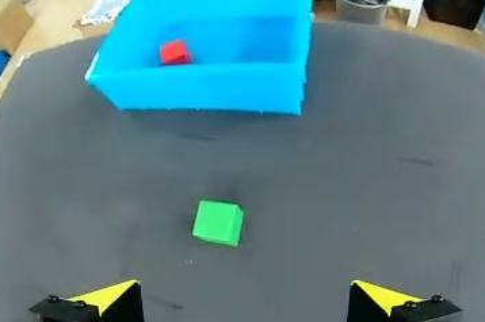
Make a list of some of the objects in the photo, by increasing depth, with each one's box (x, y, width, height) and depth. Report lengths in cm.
- green cube: [192, 200, 52, 46]; 21.3 cm
- red cube: [160, 39, 31, 26]; 28.4 cm

